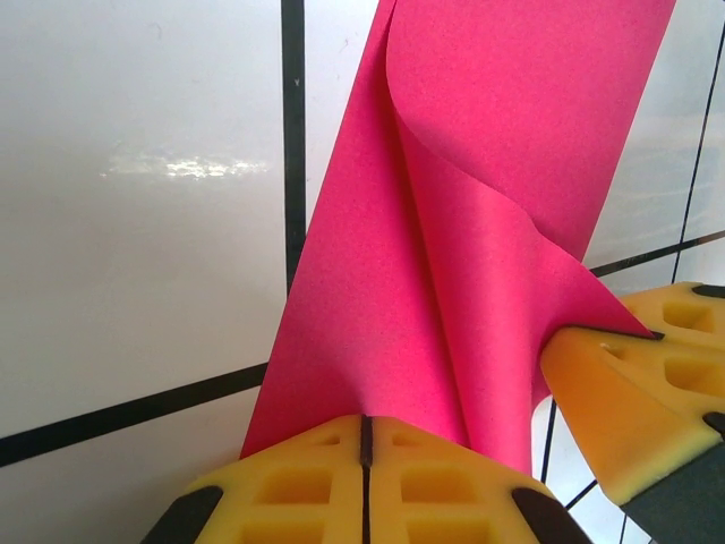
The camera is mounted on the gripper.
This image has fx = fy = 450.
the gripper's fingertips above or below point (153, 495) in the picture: above
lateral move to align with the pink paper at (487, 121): right: 2.7 centimetres
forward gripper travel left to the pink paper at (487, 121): 3.5 centimetres
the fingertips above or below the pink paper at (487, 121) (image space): below
